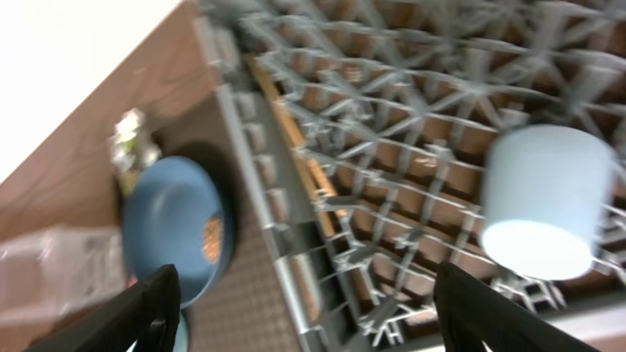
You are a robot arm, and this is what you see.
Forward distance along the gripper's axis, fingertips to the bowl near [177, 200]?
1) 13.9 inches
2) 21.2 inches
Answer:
1)
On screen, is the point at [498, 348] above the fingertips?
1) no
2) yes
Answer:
1)
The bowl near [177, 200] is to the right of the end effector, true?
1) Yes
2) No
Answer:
2)
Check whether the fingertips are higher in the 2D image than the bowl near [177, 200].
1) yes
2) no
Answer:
2)
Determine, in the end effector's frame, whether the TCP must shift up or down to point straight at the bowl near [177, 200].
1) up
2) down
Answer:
2)
